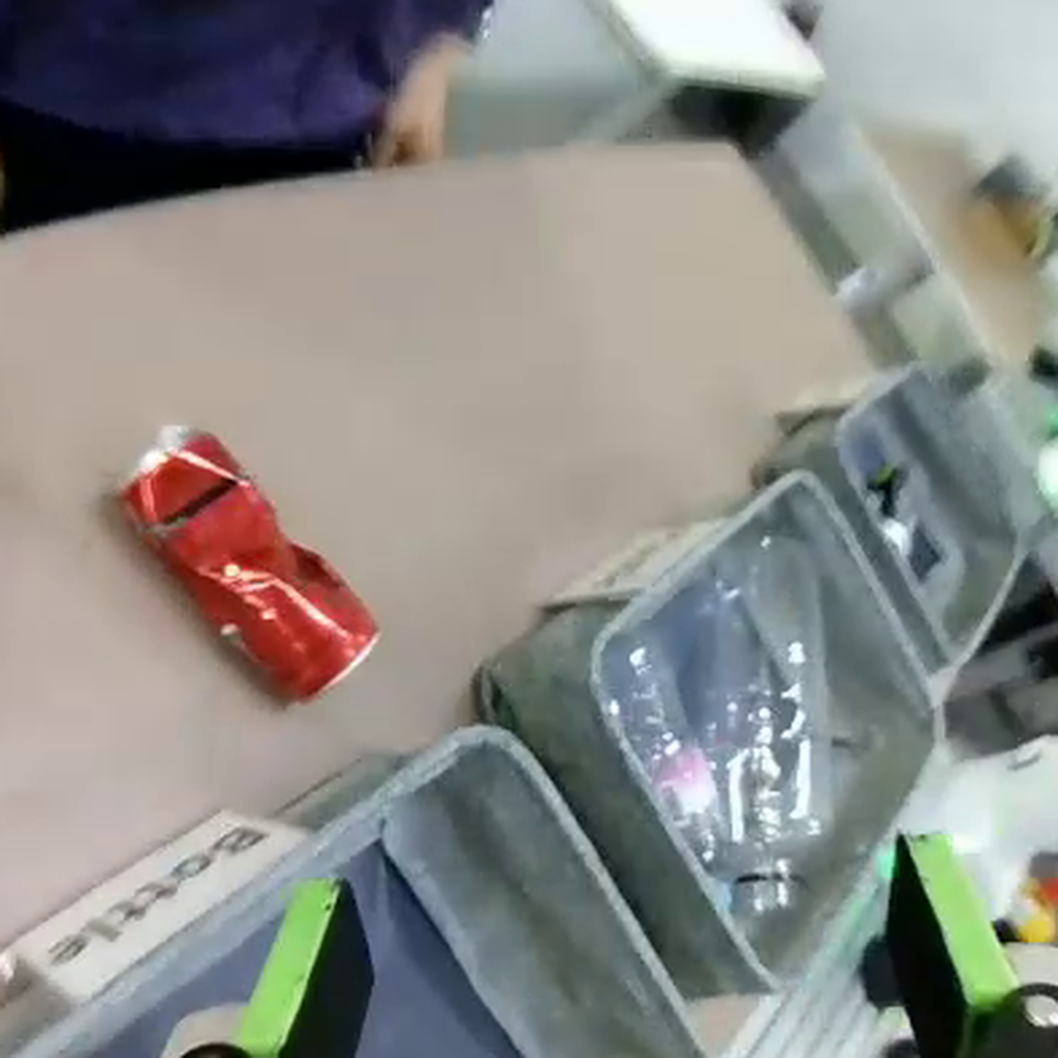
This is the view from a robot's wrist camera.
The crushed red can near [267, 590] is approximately five centimetres in width.
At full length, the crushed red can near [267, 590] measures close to thirteen centimetres.
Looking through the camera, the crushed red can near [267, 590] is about forty-one centimetres away.
